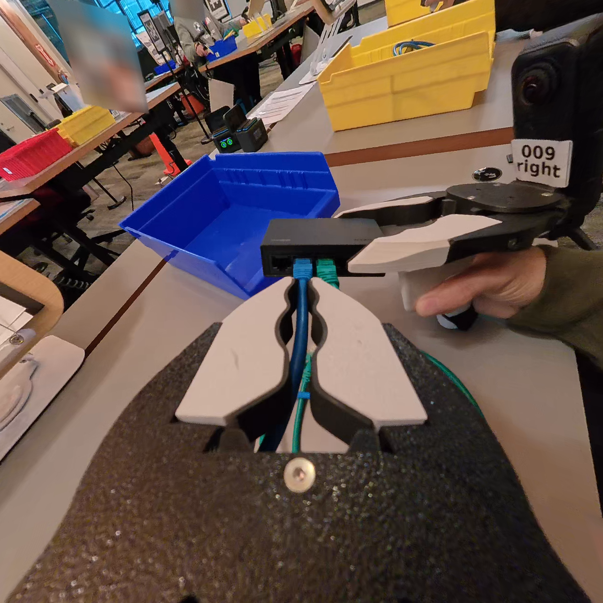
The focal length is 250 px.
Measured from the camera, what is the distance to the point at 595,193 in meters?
0.167

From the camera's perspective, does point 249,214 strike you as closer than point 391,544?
No

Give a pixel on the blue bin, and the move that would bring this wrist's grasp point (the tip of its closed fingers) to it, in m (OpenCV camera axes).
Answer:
(228, 222), offset (-0.147, -0.149, 0.367)

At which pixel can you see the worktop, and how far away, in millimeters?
(528, 411), 193 millimeters

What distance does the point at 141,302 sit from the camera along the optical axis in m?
0.445

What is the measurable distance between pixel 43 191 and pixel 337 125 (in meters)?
1.658

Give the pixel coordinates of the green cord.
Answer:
(328,269)

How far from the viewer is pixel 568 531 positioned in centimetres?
15.4

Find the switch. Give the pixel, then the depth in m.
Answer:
(321,243), 0.162 m

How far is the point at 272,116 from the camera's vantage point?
2.561ft

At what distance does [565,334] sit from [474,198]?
134 mm

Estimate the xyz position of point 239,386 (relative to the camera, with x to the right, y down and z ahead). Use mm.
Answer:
(-17, 24, 71)

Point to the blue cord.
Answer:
(301, 313)

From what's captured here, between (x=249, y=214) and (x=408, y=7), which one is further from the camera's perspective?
(x=408, y=7)

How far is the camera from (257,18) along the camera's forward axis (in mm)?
2582

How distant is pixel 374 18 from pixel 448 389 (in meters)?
5.944

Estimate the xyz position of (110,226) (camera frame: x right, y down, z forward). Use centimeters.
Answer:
(-201.6, -79.1, 267.3)

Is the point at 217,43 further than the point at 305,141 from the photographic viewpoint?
Yes

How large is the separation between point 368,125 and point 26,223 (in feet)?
5.620

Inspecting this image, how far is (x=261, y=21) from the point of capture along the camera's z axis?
8.552 ft

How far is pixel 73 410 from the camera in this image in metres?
0.345

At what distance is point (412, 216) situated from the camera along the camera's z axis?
20.0 centimetres
